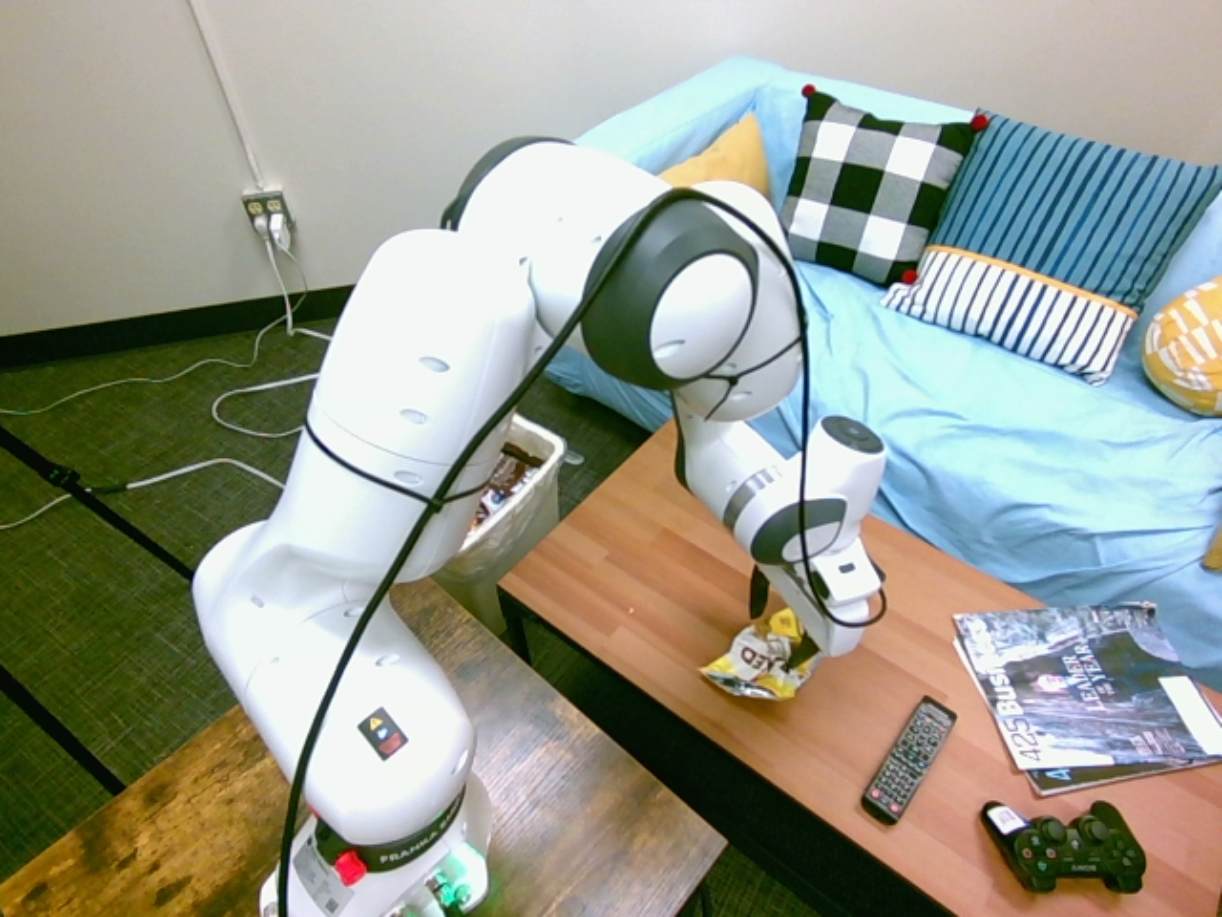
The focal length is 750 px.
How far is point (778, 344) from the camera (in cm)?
52.9
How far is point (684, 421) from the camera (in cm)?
73.9
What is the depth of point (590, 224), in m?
0.400
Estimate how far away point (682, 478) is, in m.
0.812
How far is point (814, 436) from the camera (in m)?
0.758
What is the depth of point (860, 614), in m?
0.817
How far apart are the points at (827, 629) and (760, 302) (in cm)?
46.9
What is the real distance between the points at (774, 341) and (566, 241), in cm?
18.5
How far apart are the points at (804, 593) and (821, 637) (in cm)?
5.2
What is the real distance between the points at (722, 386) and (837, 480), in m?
0.244
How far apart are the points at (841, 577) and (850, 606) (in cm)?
3.6
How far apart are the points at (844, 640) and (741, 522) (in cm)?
20.6
